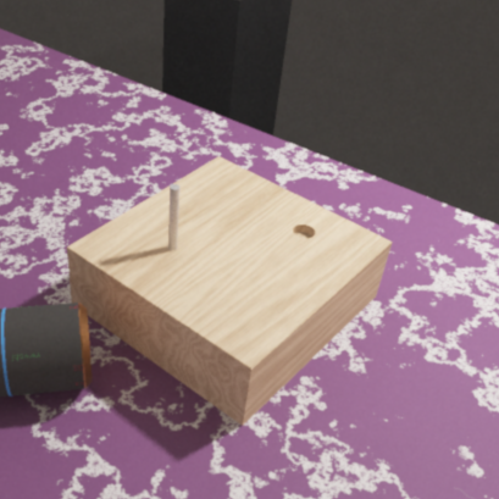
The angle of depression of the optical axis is 39°.
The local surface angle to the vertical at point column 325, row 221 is 90°.
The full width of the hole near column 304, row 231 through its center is 1.6 cm.
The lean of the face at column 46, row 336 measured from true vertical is 62°.
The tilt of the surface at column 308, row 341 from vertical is 0°.
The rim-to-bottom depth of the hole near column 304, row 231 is 0.7 cm.
